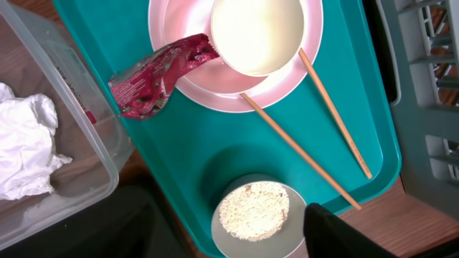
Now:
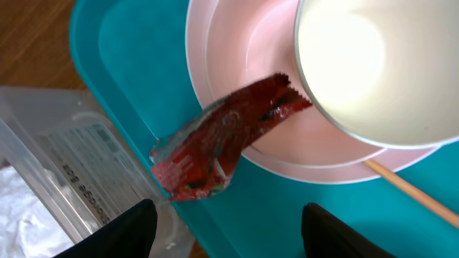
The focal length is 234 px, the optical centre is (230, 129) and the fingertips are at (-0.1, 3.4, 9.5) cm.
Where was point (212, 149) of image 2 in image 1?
[161, 73]
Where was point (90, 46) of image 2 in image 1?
out of view
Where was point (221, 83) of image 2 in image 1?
[171, 33]
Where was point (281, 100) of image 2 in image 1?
[203, 50]
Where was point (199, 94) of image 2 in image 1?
[153, 40]
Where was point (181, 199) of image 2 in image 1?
[128, 116]
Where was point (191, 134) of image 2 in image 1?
[147, 64]
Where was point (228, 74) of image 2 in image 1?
[175, 31]
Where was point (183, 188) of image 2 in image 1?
[135, 101]
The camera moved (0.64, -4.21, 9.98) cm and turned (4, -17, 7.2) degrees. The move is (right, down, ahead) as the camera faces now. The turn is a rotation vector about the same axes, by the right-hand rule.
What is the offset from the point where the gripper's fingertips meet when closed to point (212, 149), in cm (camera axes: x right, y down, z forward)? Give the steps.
Match in image 1: (161, 73)
Lens distortion: small
With the camera's turn undone = (161, 73) rotated by (-4, 17, -7.2) degrees = (228, 96)
Parallax in y = 96 − 149 = -53 px
Pixels from centre = 96 − 129 = -33 px
Depth = (focal length × move down − pixels from centre × move ahead) ÷ parallax = (234 × (-4.21) − (-33) × 9.98) ÷ (-53) = (-985.14 − (-329.34)) ÷ (-53) = -655.8 ÷ (-53) = 12.4 cm
Right of the camera = (x − centre x) × depth ÷ focal length = (212 − 230) × 12.4 ÷ 234 = -1.0 cm
Down from the camera = (y − centre y) × depth ÷ focal length = (149 − 129) × 12.4 ÷ 234 = 1.1 cm
From the fingertips = (right, down, depth) − fingertips = (-1.0, 1.1, 12.4) − (-0.1, 3.4, 9.5) = (-0.9, -2.3, 2.9) cm
Between the fingers? no
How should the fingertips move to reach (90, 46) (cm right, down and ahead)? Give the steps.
Match in image 1: out of view, so can't triangulate
Depth ≈ 18.3 cm
Right of the camera ≈ -11.1 cm
Down from the camera ≈ -6.6 cm
From the fingertips = (right, down, depth) − fingertips = (-11.1, -6.6, 18.3) − (-0.1, 3.4, 9.5) = (-11.0, -10.0, 8.8) cm
Between the fingers? no
